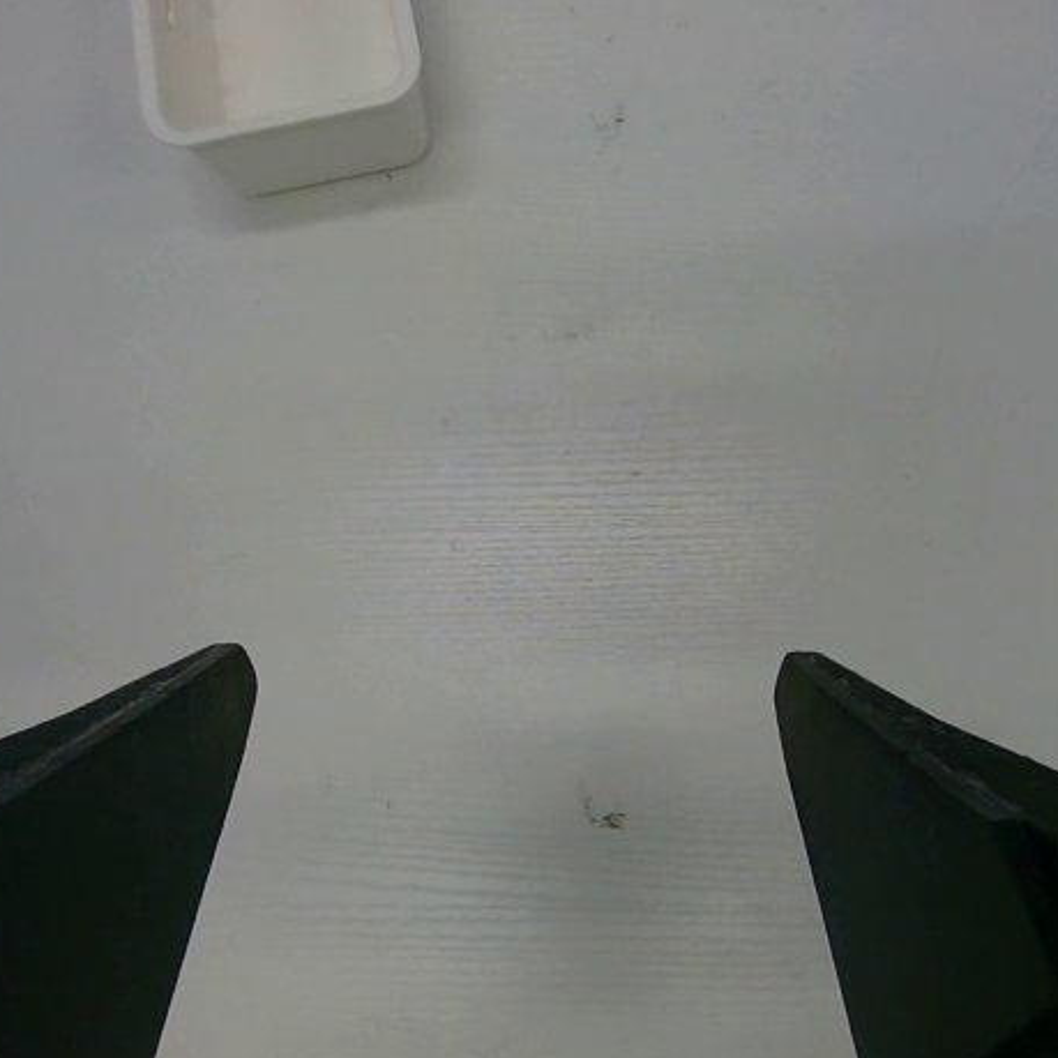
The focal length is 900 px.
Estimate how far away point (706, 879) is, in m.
0.33
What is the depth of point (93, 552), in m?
0.36
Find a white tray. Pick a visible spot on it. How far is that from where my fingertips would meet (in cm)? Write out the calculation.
Where the fingertips would meet: at (514, 669), depth ≈ 14.9 cm
White tray: at (303, 56), depth ≈ 36.7 cm
Ahead = object depth - fingertip depth = 36.7 - 14.9 = 21.8 cm
Right of the fingertips ≈ -9.5 cm
Down from the fingertips ≈ -22.7 cm
Total distance = sqrt(ahead^2 + right^2 + down^2) = sqrt(21.8^2 + (-9.5)^2 + (-22.7)^2) = 32.9 cm
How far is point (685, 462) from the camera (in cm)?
34.2
